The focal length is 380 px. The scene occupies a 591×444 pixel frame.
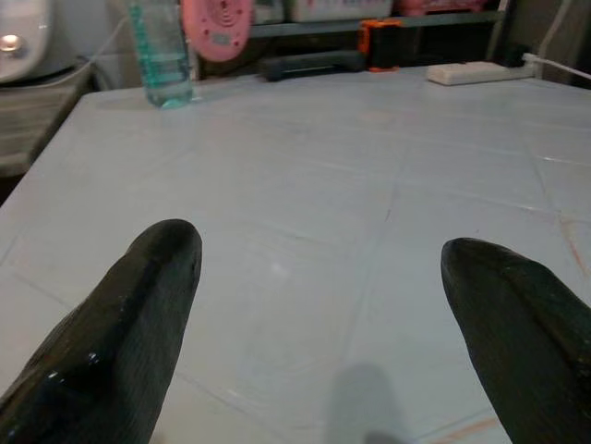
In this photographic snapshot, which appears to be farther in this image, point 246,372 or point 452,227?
point 452,227

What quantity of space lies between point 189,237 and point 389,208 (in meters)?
0.206

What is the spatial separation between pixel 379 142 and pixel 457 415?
0.298 meters

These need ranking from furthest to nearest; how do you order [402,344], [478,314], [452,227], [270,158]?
[270,158] → [452,227] → [402,344] → [478,314]

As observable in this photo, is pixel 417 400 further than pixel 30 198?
No

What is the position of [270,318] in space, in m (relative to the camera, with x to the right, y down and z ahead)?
(-0.014, 0.049, 0.189)

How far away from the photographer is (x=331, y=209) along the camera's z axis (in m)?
0.280

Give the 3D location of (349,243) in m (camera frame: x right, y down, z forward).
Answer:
(0.032, 0.015, 0.241)

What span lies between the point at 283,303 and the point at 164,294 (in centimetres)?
12.8

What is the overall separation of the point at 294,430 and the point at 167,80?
0.520m

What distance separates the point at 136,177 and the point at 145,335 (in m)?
0.311

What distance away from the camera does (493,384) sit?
3.03 inches

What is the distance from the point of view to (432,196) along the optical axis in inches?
11.45

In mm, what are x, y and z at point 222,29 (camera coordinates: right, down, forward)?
(-131, -327, 639)

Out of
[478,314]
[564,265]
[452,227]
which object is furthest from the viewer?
[452,227]

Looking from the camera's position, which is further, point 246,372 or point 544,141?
point 544,141

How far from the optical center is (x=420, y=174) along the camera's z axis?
32.7 centimetres

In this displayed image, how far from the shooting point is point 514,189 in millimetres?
298

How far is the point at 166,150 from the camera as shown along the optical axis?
0.402 meters

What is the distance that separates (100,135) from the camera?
1.506 feet

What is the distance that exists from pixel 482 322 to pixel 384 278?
0.130m

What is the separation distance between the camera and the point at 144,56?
0.519 metres

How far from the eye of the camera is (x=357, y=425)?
142 mm
